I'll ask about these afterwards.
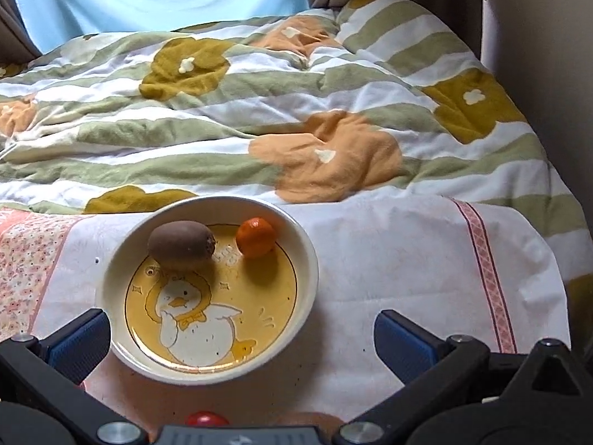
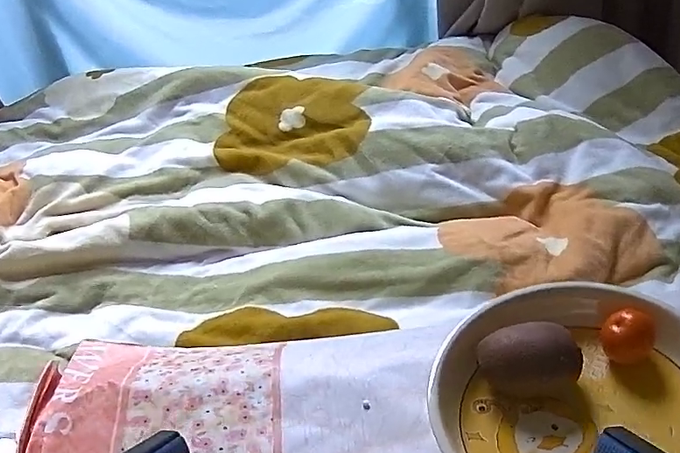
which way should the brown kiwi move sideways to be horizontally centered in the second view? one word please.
Left.
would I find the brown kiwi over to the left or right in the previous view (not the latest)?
Left.
